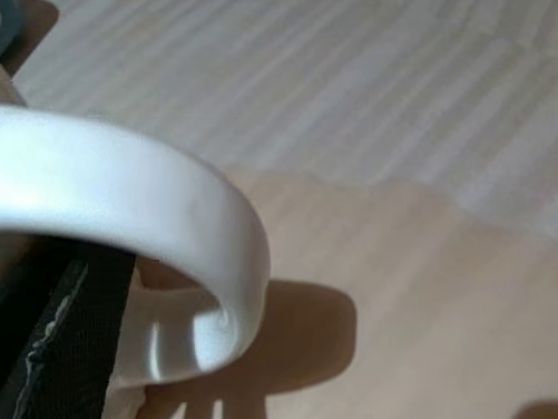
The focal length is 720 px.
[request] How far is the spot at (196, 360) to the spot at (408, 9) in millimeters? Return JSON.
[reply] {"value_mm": 133}
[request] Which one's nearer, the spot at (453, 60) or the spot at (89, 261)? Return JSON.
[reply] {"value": "spot at (89, 261)"}
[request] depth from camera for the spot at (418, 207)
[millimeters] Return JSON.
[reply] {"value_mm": 174}
